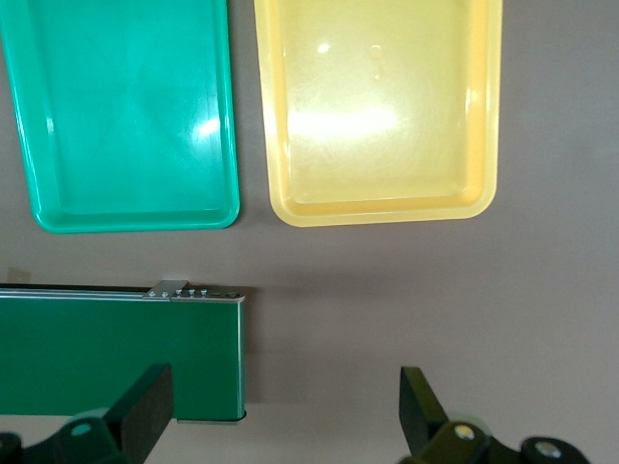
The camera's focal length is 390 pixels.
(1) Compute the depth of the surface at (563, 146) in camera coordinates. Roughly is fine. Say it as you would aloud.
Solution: forty-six centimetres
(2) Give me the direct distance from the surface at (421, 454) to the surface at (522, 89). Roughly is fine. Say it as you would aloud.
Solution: forty-eight centimetres
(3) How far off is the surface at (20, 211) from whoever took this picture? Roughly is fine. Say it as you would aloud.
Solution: forty-nine centimetres
